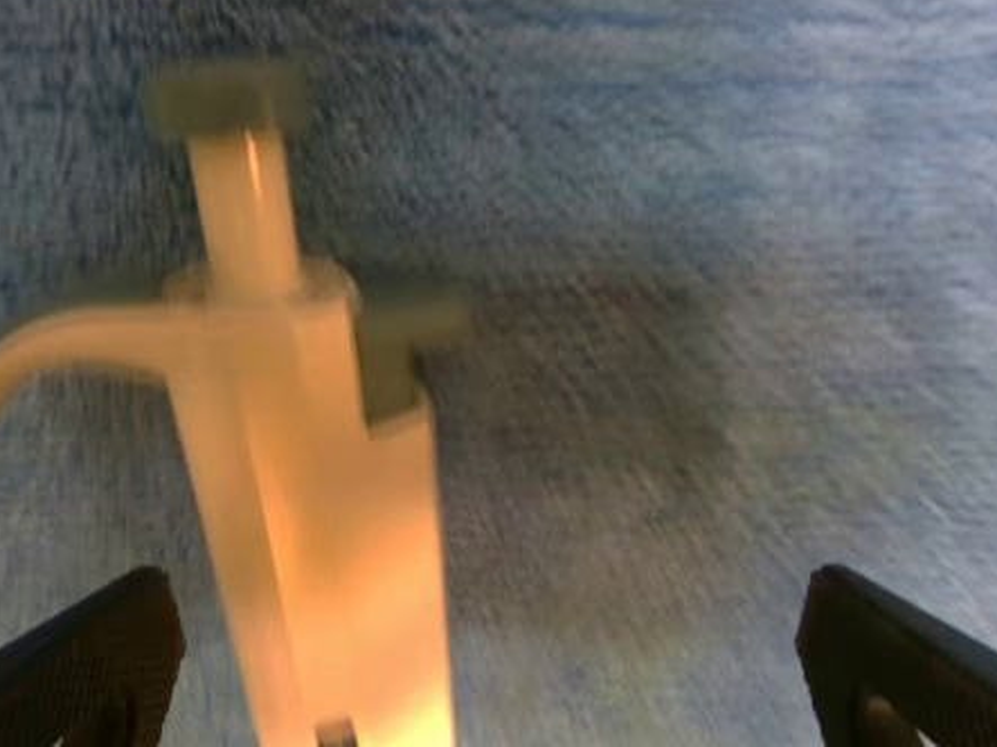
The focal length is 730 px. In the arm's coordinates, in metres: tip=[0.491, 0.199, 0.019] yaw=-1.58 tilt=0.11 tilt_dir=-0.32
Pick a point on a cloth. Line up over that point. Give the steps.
Cloth: at (937, 210)
Where the gripper would land: (478, 501)
Error right in the picture: about 0.064 m
Error up in the picture: about 0.049 m
Picture right, in the arm's axes = (cos(yaw), sin(yaw)) = (cos(-1.58), sin(-1.58)) = (-0.009, -1.000)
Picture up, in the arm's axes = (-sin(yaw), cos(yaw)) = (1.000, -0.009)
Move = error right * picture right + error up * picture up = 0.064 * (-0.009, -1.000) + 0.049 * (1.000, -0.009) = (0.048, -0.064) m
Goal = tip + move = (0.491, 0.199) + (0.048, -0.064) = (0.539, 0.135) m
Distance to move = sqrt(0.048^2 + (-0.064)^2) = 0.080 m
Lined up already (within 0.02 m)? 0.080 >= 0.02, so no
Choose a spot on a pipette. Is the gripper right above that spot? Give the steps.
Pipette: at (307, 500)
Where the gripper would land: (478, 501)
Error right in the picture: about -0.022 m
Error up in the picture: about 0.016 m
Picture right, in the arm's axes = (cos(yaw), sin(yaw)) = (cos(-1.58), sin(-1.58)) = (-0.009, -1.000)
Picture up, in the arm's axes = (-sin(yaw), cos(yaw)) = (1.000, -0.009)
Move = error right * picture right + error up * picture up = -0.022 * (-0.009, -1.000) + 0.016 * (1.000, -0.009) = (0.016, 0.022) m
Goal = tip + move = (0.491, 0.199) + (0.016, 0.022) = (0.507, 0.221) m
Distance to move = sqrt(0.016^2 + 0.022^2) = 0.027 m
Lined up (within 0.02 m)? 0.027 >= 0.02, so no
